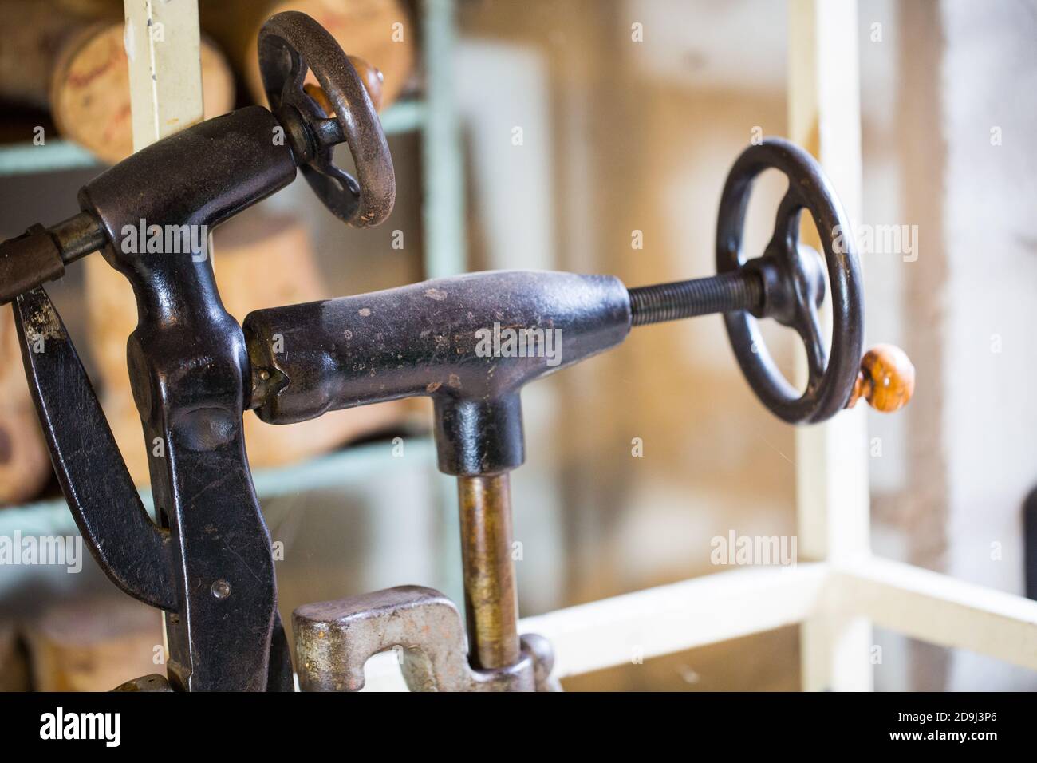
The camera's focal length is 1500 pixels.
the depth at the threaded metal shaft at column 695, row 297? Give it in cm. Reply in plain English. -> From the lens, the threaded metal shaft at column 695, row 297 is about 81.9 centimeters away.
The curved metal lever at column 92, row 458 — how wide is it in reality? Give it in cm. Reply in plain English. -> The curved metal lever at column 92, row 458 is approximately 3.0 centimeters in width.
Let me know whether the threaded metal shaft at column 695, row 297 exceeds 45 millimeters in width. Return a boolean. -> False
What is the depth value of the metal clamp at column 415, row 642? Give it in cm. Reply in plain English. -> In this image, the depth of the metal clamp at column 415, row 642 is roughly 74.7 centimeters.
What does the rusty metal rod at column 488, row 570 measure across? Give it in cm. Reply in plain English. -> The rusty metal rod at column 488, row 570 is approximately 2.5 centimeters in width.
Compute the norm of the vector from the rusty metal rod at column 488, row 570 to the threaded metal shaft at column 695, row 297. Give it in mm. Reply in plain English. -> The rusty metal rod at column 488, row 570 and the threaded metal shaft at column 695, row 297 sit about 188 millimeters from each other.
